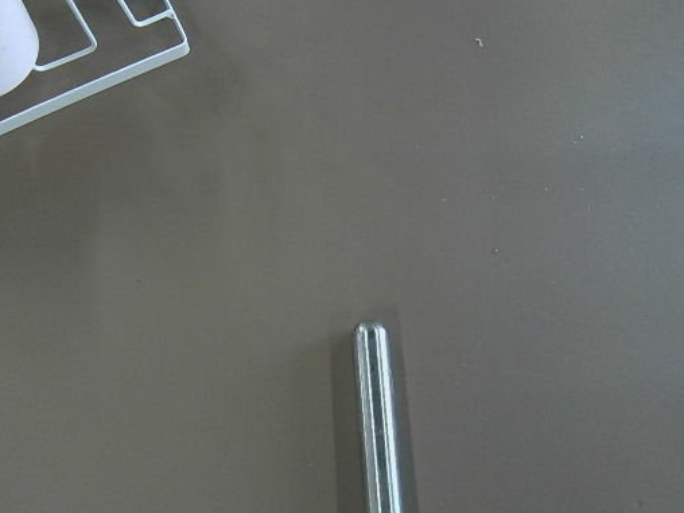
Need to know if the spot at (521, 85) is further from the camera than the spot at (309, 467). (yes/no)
yes
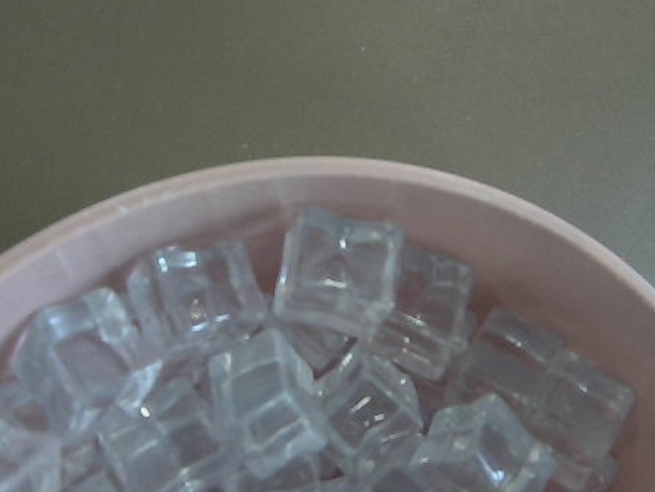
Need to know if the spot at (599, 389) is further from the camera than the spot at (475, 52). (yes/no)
no
